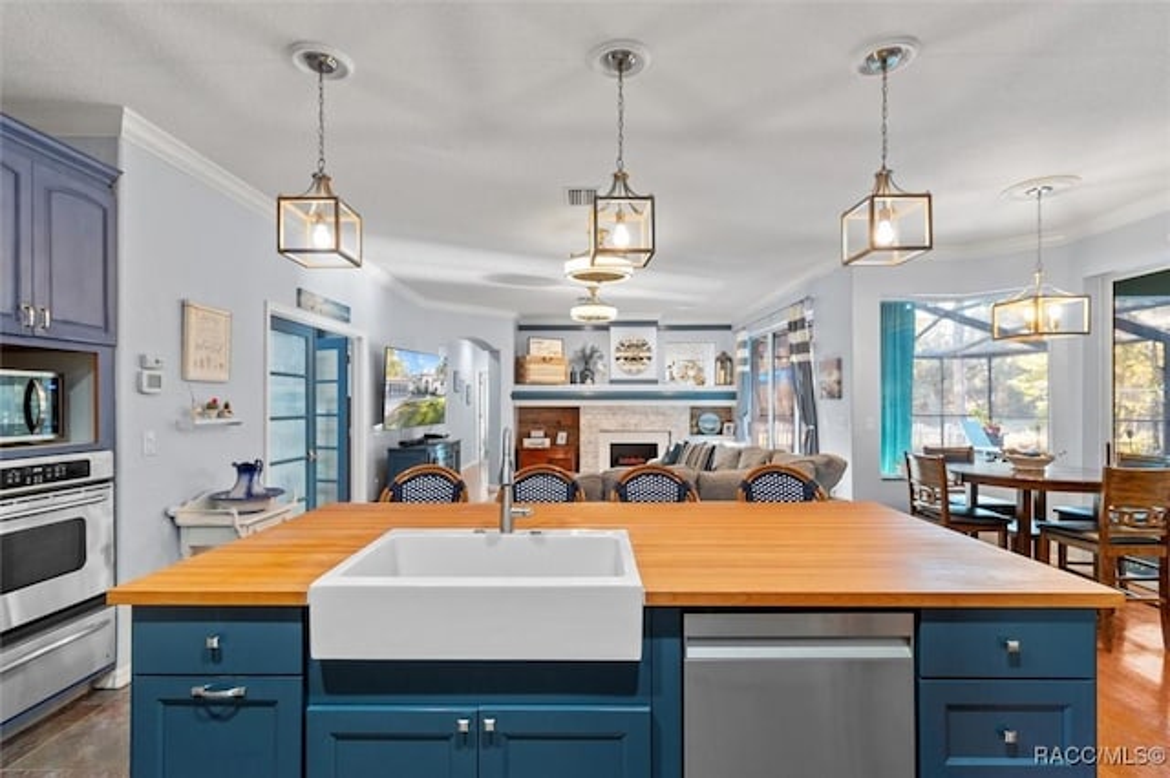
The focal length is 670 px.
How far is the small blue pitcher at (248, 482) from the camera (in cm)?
339.6
